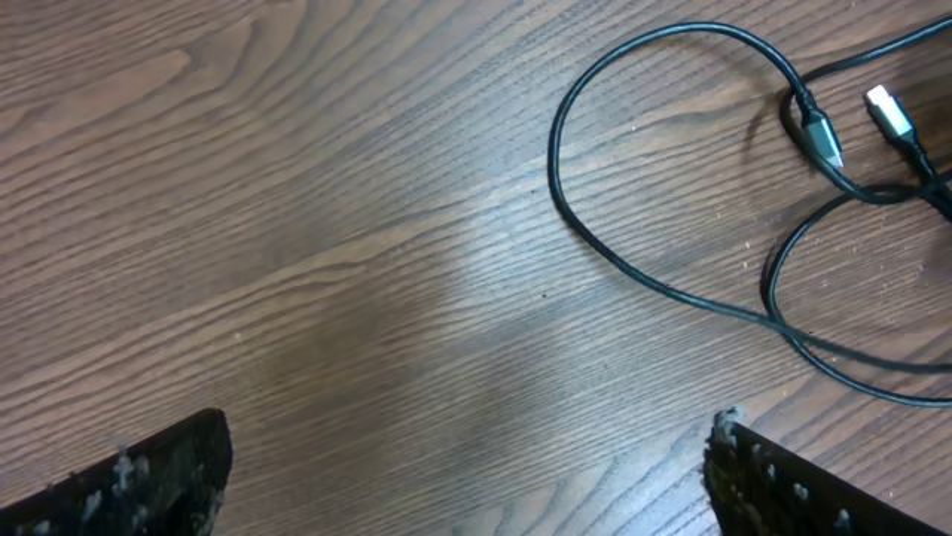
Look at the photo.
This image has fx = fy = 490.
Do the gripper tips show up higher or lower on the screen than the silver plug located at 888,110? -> The gripper tips are lower in the image.
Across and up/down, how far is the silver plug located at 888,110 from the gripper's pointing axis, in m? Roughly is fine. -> Move 0.22 m to the right and 0.04 m up.
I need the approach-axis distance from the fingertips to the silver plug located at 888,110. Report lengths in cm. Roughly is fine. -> 19 cm in the pointing direction.
